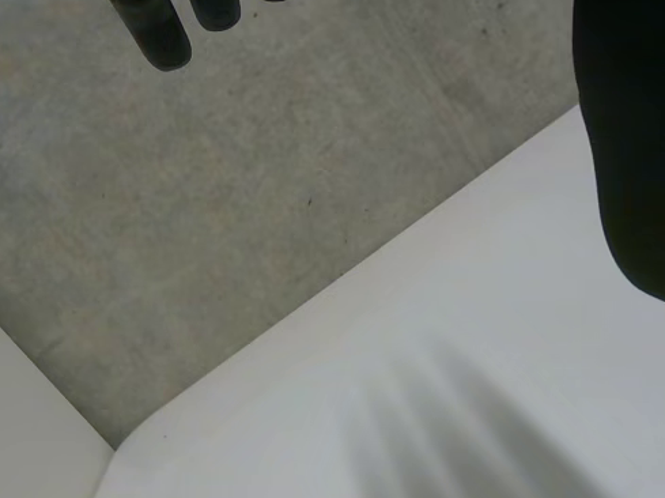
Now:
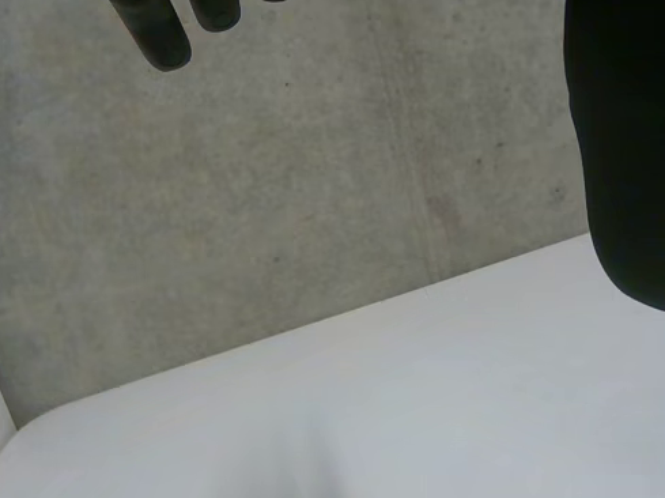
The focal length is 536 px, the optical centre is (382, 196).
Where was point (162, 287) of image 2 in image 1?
[205, 268]
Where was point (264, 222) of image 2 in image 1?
[283, 167]
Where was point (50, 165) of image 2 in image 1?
[48, 179]
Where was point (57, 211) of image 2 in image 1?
[72, 224]
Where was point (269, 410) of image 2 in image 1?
[351, 342]
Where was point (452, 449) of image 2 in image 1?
[559, 299]
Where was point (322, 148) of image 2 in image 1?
[316, 71]
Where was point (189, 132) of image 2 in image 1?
[174, 99]
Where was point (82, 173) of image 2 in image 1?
[82, 177]
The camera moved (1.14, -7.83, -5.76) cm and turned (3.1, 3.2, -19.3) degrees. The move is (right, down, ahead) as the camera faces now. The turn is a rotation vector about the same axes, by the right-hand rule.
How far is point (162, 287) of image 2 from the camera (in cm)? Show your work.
In image 1: (205, 268)
Lens distortion: small
With the camera's turn undone = (205, 268) rotated by (-3.1, -3.2, 19.3) degrees = (151, 229)
Disparity in y = 229 - 287 = -58 px
Pixels from centre = 229 - 196 = 33 px
Depth = (focal length * move down - pixels from centre * move ahead) / disparity = (536 * (-7.83) - 33 * (-5.76)) / (-58) = (-4196.88 - (-190.08)) / (-58) = -4006.8 / (-58) = 69.1 cm
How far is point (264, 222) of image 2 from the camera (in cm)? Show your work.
In image 1: (283, 167)
Lens distortion: small
With the camera's turn undone = (283, 167) rotated by (-3.1, -3.2, 19.3) degrees = (263, 159)
Disparity in y = 159 - 222 = -63 px
Pixels from centre = 159 - 196 = -37 px
Depth = (focal length * move down - pixels from centre * move ahead) / disparity = (536 * (-7.83) - (-37) * (-5.76)) / (-63) = (-4196.88 - 213.12) / (-63) = -4410 / (-63) = 70.0 cm
